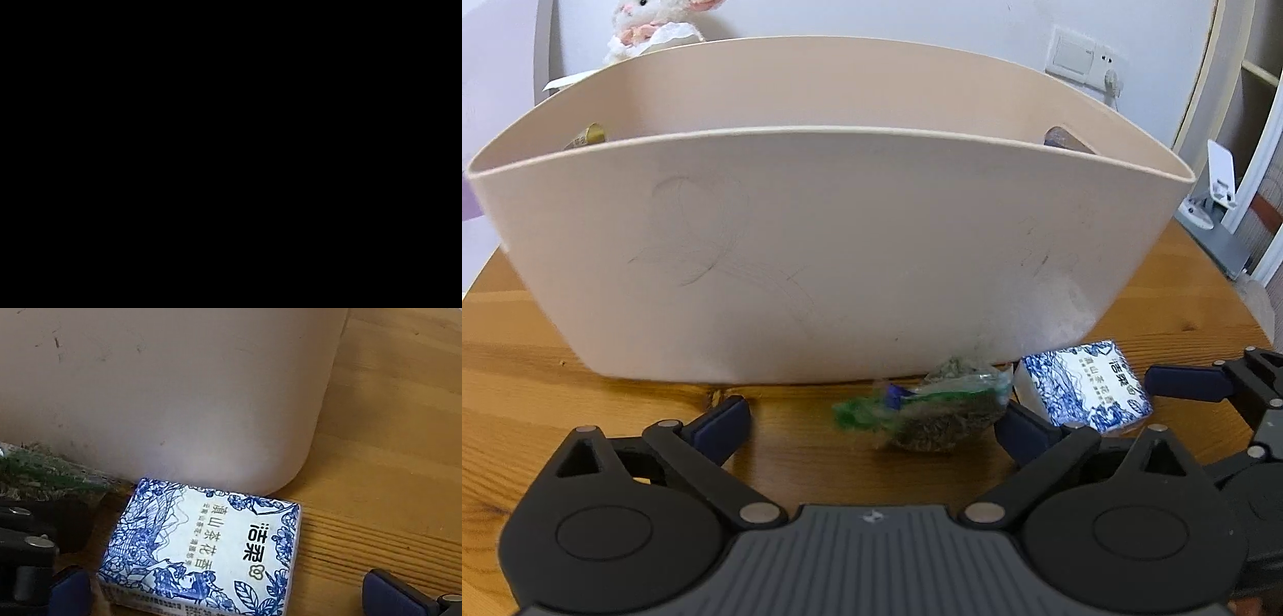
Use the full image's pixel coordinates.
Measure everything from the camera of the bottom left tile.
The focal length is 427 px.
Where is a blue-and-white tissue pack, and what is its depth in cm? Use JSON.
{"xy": [203, 558], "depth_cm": 13.0}
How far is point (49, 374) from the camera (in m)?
0.122
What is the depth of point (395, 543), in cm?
16.0
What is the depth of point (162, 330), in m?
0.102
